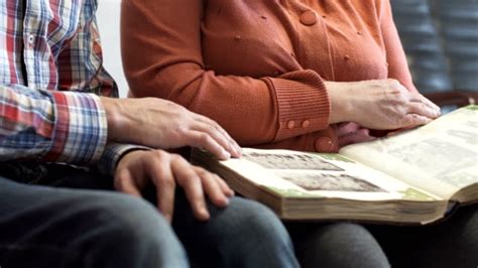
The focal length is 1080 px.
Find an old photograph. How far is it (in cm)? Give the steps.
Pixel: (330, 182)
Edges: (277, 174), (385, 190)
Size in pixels = sqrt((385 - 277)^2 + (190 - 174)^2) = 109 px
Actual size ≈ 13.1 cm
Distance = focal length * actual size / size in pixels = 1080 * 13.1 / 109 = 129.8 cm
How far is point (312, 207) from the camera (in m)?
1.217
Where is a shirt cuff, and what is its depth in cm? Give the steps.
Pixel: (78, 128)
Edges: (75, 163), (80, 94)
Size in pixels = sqrt((80 - 75)^2 + (163 - 94)^2) = 69 px
Actual size ≈ 8.3 cm
Distance = focal length * actual size / size in pixels = 1080 * 8.3 / 69 = 129.9 cm
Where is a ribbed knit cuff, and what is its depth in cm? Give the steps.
Pixel: (300, 103)
Edges: (295, 72), (304, 133)
Size in pixels = sqrt((304 - 295)^2 + (133 - 72)^2) = 62 px
Actual size ≈ 8.6 cm
Distance = focal length * actual size / size in pixels = 1080 * 8.6 / 62 = 149.8 cm
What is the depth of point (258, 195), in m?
1.244
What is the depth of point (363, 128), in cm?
163.9
